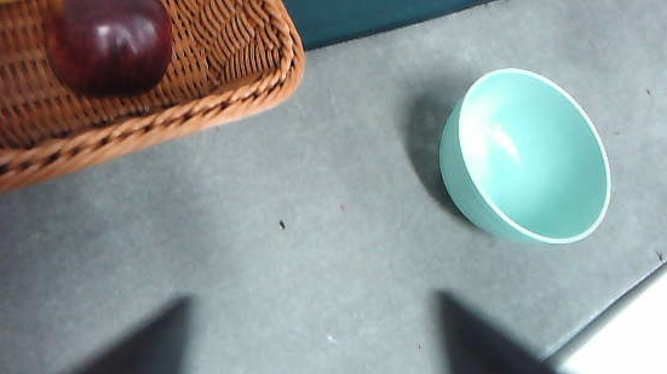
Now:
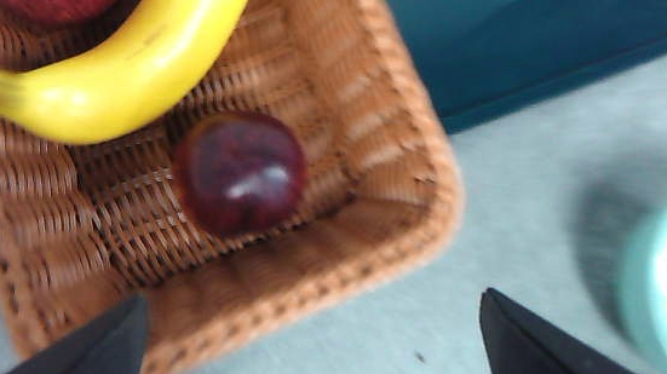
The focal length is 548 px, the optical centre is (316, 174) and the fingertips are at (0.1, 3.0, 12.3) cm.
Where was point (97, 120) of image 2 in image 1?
out of view
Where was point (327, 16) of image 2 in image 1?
out of view
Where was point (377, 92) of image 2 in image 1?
out of view
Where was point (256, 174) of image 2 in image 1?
[125, 15]
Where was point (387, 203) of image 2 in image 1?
[244, 75]
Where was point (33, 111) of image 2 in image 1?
out of view
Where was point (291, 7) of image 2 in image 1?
out of view
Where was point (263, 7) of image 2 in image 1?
out of view
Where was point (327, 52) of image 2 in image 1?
out of view
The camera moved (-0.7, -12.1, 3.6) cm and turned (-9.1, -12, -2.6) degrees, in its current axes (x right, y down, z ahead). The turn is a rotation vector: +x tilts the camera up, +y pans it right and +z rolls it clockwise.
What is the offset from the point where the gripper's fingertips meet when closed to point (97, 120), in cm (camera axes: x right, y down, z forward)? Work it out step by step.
In image 1: out of view, so can't triangulate
Depth ≈ 23.5 cm
Right of the camera = (x - centre x) · depth / focal length = (97 - 316) · 23.5 / 548 = -9.4 cm
Down from the camera = (y - centre y) · depth / focal length = (120 - 174) · 23.5 / 548 = -2.3 cm
Offset = (right, down, depth) - fingertips = (-9.4, -2.3, 23.5) - (0.1, 3.0, 12.3) = (-9.5, -5.3, 11.2) cm
If I closed now, would that point be between the fingertips? no
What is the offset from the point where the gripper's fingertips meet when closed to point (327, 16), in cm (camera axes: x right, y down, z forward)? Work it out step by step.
In image 1: out of view, so can't triangulate
Depth ≈ 28.0 cm
Right of the camera = (x - centre x) · depth / focal length = (327 - 316) · 28.0 / 548 = 0.6 cm
Down from the camera = (y - centre y) · depth / focal length = (16 - 174) · 28.0 / 548 = -8.1 cm
Offset = (right, down, depth) - fingertips = (0.6, -8.1, 28.0) - (0.1, 3.0, 12.3) = (0.5, -11.1, 15.7) cm
If I closed now, would that point be between the fingertips? no
